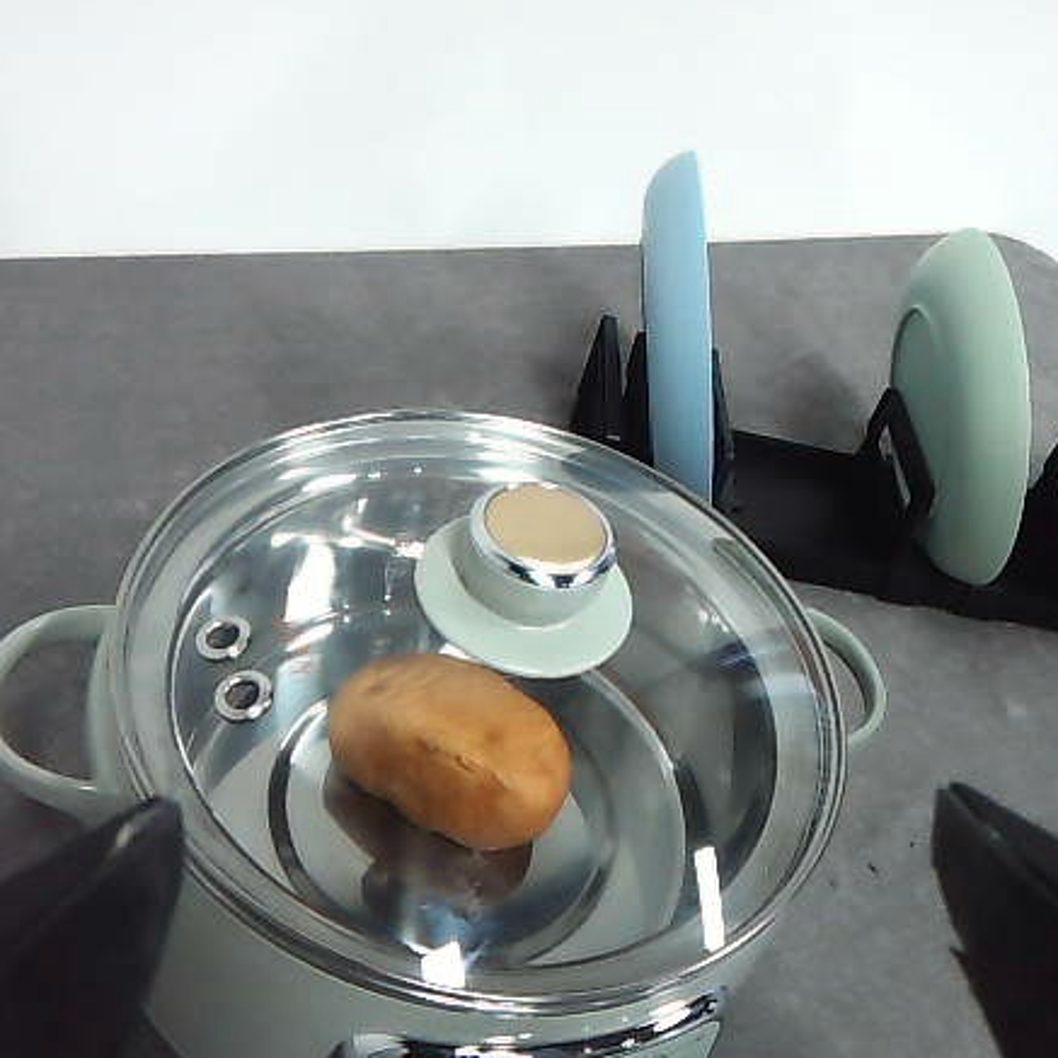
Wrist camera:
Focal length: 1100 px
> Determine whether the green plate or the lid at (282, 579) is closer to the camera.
The lid is closer.
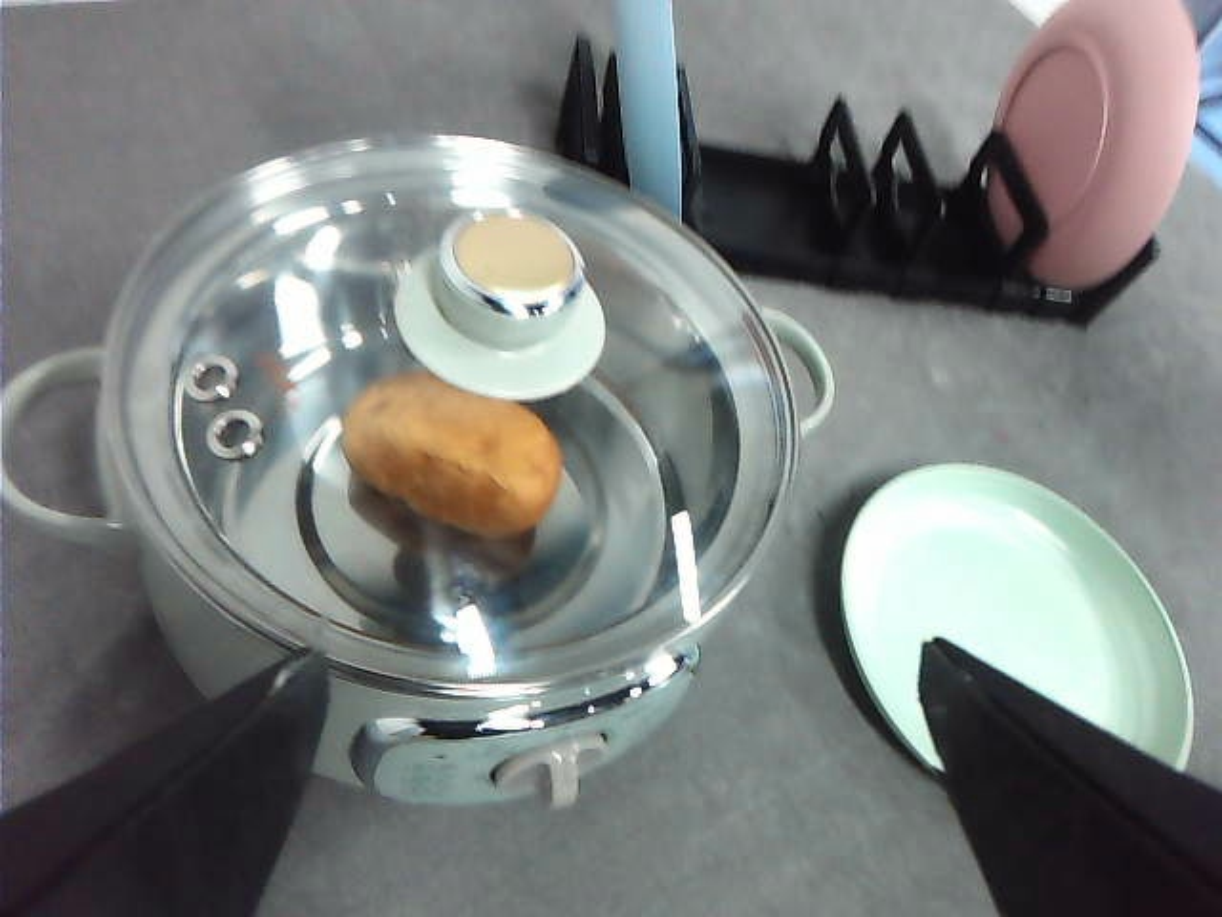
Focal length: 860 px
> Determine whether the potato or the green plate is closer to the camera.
The potato is closer.
